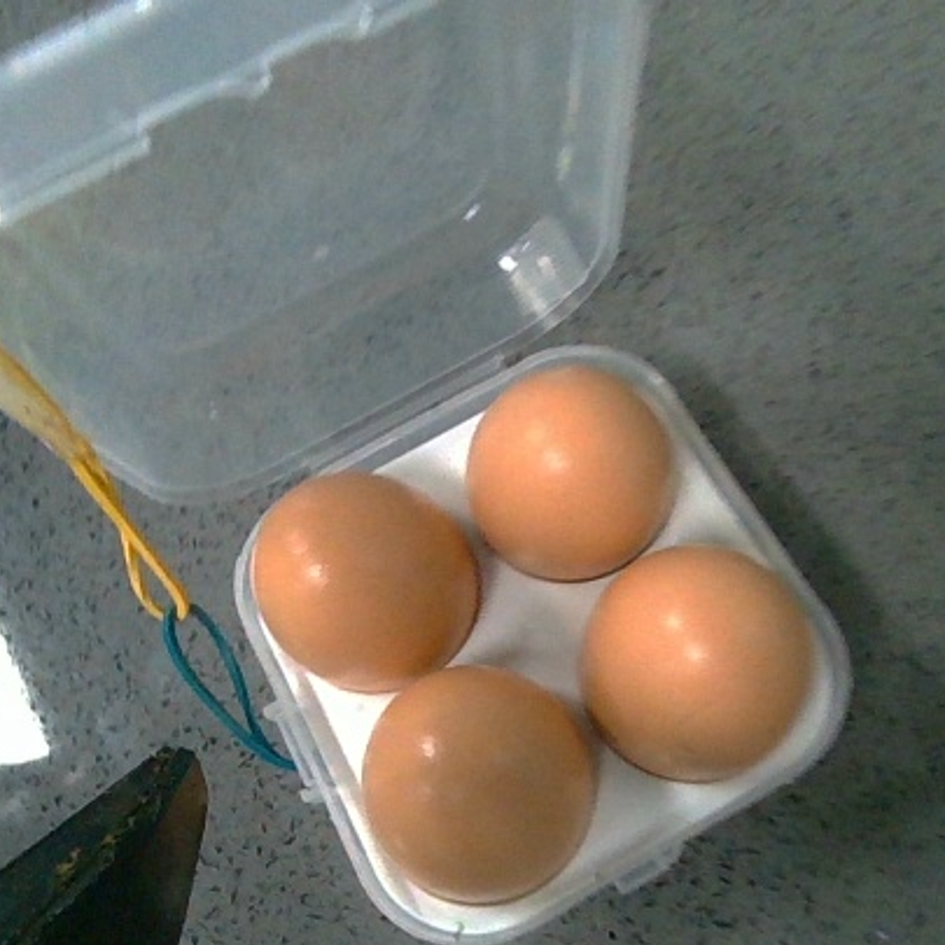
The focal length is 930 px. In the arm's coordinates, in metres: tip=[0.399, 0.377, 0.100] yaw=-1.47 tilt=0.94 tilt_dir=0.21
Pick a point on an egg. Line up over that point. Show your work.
Egg: at (479, 768)
Spot straight below the gripper: (584, 848)
Error right in the picture ≈ -0.015 m
Error up in the picture ≈ 0.011 m
Picture right, in the arm's axes = (cos(yaw), sin(yaw)) = (cos(-1.47), sin(-1.47)) = (0.101, -0.995)
Picture up, in the arm's axes = (-sin(yaw), cos(yaw)) = (0.995, 0.101)
Move = error right × picture right + error up × picture up = -0.015 × (0.101, -0.995) + 0.011 × (0.995, 0.101) = (0.009, 0.016) m
Goal = tip + move = (0.399, 0.377) + (0.009, 0.016) = (0.408, 0.393) m
Distance to move = √(0.009² + 0.016²) = 0.018 m
Lined up before moving (within 0.02 m)? 0.018 < 0.02, so yes
